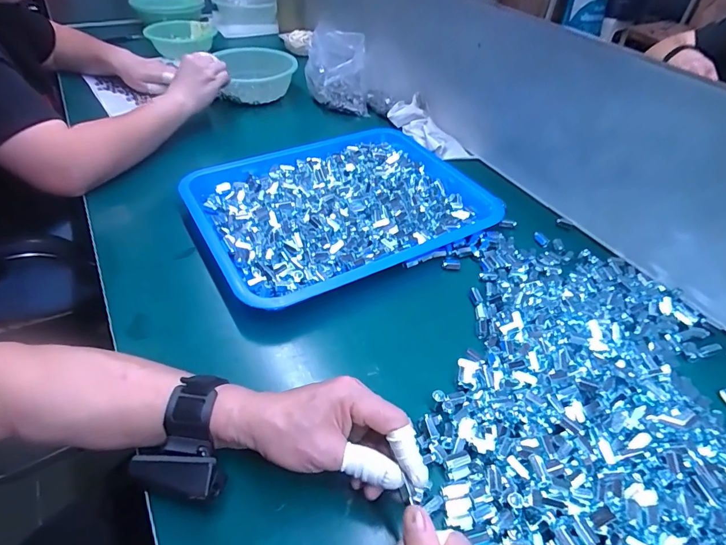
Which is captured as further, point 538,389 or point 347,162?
point 347,162

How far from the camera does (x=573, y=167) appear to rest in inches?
24.52

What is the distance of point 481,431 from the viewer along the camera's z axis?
0.380 meters

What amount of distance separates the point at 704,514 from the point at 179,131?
847 millimetres

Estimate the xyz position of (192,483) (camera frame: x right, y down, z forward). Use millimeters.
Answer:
(-125, 156, 305)

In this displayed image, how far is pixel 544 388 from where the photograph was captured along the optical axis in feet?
1.326

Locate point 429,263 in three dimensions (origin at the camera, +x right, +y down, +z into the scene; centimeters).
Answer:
(8.6, -1.2, 55.4)

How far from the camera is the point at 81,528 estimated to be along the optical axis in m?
0.466

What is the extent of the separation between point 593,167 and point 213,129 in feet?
2.124

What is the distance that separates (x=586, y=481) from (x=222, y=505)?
0.977 feet

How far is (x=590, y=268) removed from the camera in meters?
0.550

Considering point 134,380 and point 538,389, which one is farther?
point 538,389

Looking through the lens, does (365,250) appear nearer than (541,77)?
Yes

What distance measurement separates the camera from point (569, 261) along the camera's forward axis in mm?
563

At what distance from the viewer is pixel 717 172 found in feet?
1.633

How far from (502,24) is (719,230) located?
0.392 metres

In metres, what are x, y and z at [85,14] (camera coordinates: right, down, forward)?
(-0.769, -0.714, 1.178)

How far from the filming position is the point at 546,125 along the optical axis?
25.00 inches

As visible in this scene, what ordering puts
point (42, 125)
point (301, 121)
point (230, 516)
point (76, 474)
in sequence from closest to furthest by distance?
point (230, 516)
point (42, 125)
point (301, 121)
point (76, 474)

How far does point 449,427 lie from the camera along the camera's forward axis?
0.383 meters

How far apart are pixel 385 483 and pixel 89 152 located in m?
0.608

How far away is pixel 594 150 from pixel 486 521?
0.502 m

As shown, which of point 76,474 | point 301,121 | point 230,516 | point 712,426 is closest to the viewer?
point 230,516
